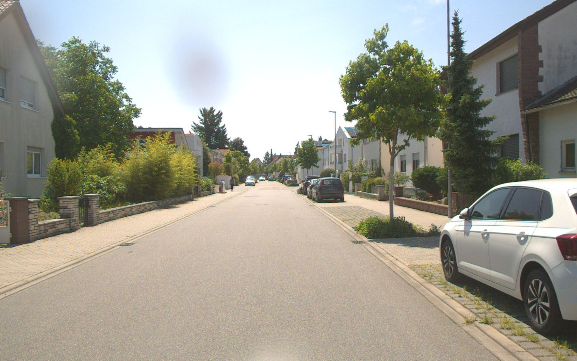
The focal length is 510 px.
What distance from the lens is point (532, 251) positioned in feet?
16.9

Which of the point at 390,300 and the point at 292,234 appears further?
the point at 292,234

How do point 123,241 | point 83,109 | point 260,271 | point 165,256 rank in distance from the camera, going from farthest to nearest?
point 83,109 → point 123,241 → point 165,256 → point 260,271

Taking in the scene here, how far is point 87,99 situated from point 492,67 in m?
22.4

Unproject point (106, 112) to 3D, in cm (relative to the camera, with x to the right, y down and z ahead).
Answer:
(-1200, -426, 3392)

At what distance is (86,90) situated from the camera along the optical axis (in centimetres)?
3043

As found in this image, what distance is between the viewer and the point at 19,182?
21.2 metres

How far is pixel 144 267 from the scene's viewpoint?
9038 millimetres

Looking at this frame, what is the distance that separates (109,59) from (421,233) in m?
27.9

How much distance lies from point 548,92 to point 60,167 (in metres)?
19.0

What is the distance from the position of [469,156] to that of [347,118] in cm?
538

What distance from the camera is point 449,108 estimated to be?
57.0 ft

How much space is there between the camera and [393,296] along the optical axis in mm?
6723

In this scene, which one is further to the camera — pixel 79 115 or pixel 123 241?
pixel 79 115

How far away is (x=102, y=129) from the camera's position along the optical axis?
31.8m

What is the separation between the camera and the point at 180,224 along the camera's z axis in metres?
17.7

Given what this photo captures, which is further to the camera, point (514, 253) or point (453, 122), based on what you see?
point (453, 122)

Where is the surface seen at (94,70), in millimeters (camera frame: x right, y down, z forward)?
(-13387, -7250, 35599)

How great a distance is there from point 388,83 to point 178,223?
911 cm

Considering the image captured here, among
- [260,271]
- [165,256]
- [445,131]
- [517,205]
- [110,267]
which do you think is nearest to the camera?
[517,205]

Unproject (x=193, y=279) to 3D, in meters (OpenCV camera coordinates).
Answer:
(-1.41, 1.41, 7.68)

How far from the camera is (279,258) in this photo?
377 inches

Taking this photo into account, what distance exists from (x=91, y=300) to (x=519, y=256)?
16.9ft
